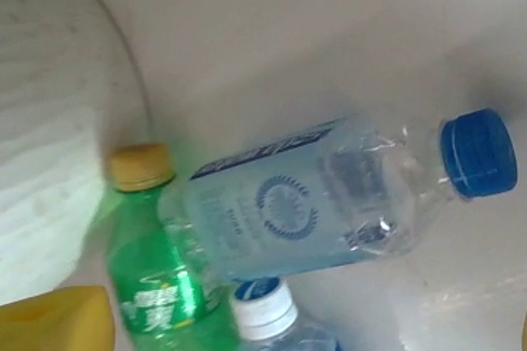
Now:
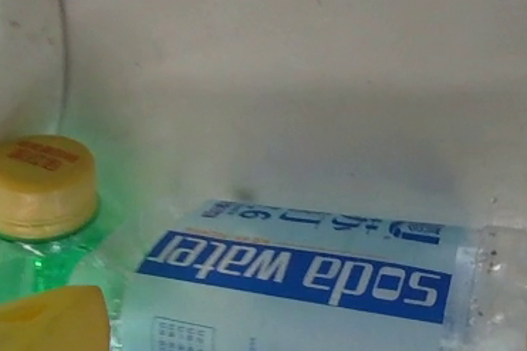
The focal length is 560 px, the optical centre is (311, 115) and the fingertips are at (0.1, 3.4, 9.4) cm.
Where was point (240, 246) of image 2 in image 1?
[238, 154]
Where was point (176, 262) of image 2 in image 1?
[208, 170]
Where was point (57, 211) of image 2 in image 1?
[151, 170]
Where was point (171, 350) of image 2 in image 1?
[208, 207]
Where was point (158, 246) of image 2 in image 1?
[200, 169]
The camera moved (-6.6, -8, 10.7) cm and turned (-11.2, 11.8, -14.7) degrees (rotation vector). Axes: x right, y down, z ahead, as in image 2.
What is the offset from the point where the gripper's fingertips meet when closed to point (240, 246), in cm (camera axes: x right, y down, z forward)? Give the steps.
Match in image 1: (238, 154)
Lens distortion: small
Corrected for the turn = (238, 154) rotated by (11.2, -11.8, 14.7) degrees = (122, 8)
Shift in y = 8 - 246 = -238 px
Pixels from centre = 8 - 115 = -107 px
Depth = (focal length × move down - pixels from centre × move ahead) / shift = (560 × (-8) - (-107) × 10.7) / (-238) = (-4480 - (-1144.9)) / (-238) = -3335.1 / (-238) = 14.0 cm
Right of the camera = (x - centre x) × depth / focal length = (240 - 311) × 14.0 / 560 = -1.8 cm
Down from the camera = (y - centre y) × depth / focal length = (246 - 115) × 14.0 / 560 = 3.3 cm
From the fingertips = (right, down, depth) - fingertips = (-1.8, 3.3, 14.0) - (0.1, 3.4, 9.4) = (-1.9, -0.1, 4.6) cm
Would closing now pinch that exact spot? no
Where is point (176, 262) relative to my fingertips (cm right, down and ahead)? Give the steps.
Match in image 1: (208, 170)
Lens distortion: small
Corrected for the turn = (208, 170) rotated by (11.2, -11.8, 14.7) degrees = (85, 16)
Shift in y = 16 - 262 = -246 px
Pixels from centre = 16 - 115 = -99 px
Depth = (focal length × move down - pixels from centre × move ahead) / shift = (560 × (-8) - (-99) × 10.7) / (-246) = (-4480 - (-1059.3)) / (-246) = -3420.7 / (-246) = 13.9 cm
Right of the camera = (x - centre x) × depth / focal length = (176 - 311) × 13.9 / 560 = -3.4 cm
Down from the camera = (y - centre y) × depth / focal length = (262 - 115) × 13.9 / 560 = 3.6 cm
From the fingertips = (right, down, depth) - fingertips = (-3.4, 3.6, 13.9) - (0.1, 3.4, 9.4) = (-3.5, 0.2, 4.5) cm
Would closing now pinch that exact spot? no
